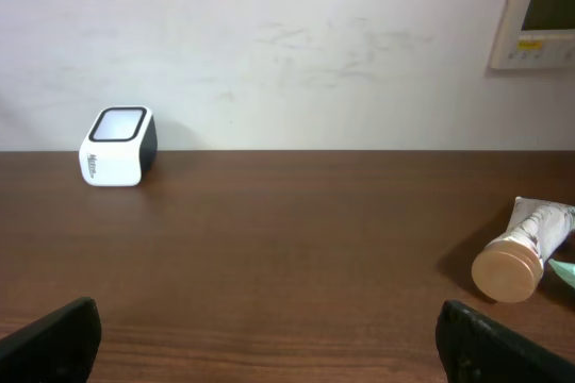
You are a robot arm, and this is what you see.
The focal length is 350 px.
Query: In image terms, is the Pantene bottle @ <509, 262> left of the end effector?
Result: Nope
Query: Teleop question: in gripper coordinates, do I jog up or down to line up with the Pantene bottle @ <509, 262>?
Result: down
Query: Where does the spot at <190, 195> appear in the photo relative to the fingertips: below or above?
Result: Above
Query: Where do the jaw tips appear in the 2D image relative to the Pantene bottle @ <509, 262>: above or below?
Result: Below
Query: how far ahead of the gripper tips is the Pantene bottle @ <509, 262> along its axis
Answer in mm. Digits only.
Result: 167
